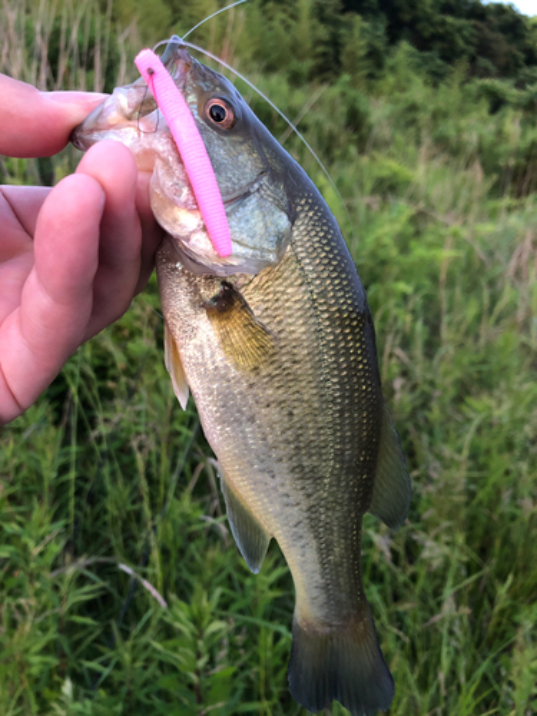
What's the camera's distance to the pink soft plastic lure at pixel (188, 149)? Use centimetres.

~21.8 cm.

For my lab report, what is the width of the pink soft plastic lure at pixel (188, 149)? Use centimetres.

~0.8 cm.

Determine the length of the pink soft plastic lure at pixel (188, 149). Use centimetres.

~7.2 cm.

